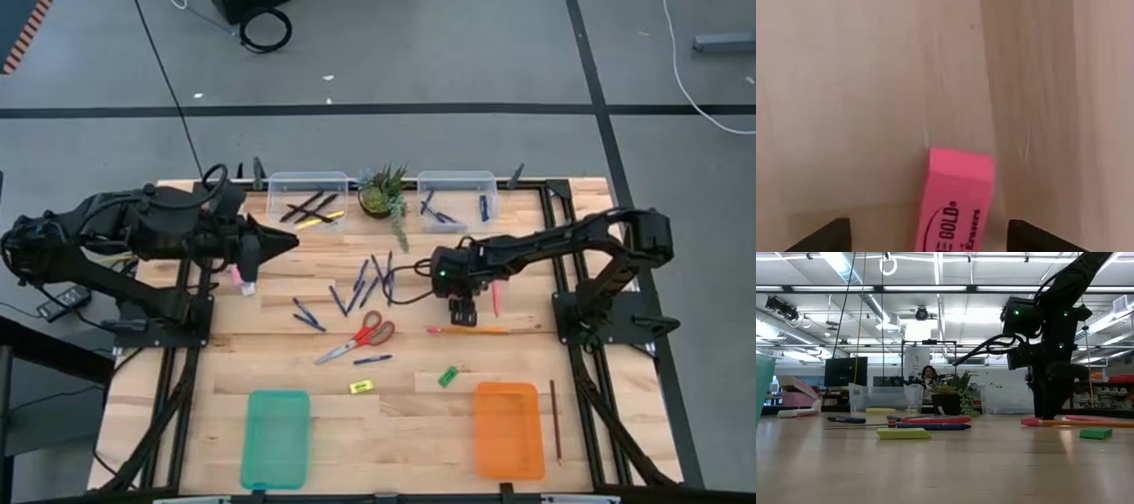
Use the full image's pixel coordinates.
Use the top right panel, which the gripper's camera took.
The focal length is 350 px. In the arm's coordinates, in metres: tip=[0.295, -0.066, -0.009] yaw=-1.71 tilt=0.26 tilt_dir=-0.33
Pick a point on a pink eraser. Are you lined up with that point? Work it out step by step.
Pink eraser: at (950, 233)
Where the gripper would land: (933, 232)
Error right in the picture ≈ 0.004 m
Error up in the picture ≈ 0.003 m
Picture right, in the arm's axes = (cos(yaw), sin(yaw)) = (cos(-1.71), sin(-1.71)) = (-0.139, -0.990)
Picture up, in the arm's axes = (-sin(yaw), cos(yaw)) = (0.990, -0.139)
Move = error right × picture right + error up × picture up = 0.004 × (-0.139, -0.990) + 0.003 × (0.990, -0.139) = (0.002, -0.004) m
Goal = tip + move = (0.295, -0.066) + (0.002, -0.004) = (0.297, -0.070) m
Length of the move = √(0.002² + (-0.004)²) = 0.004 m
Lined up (within 0.02 m)? 0.004 < 0.02, so yes
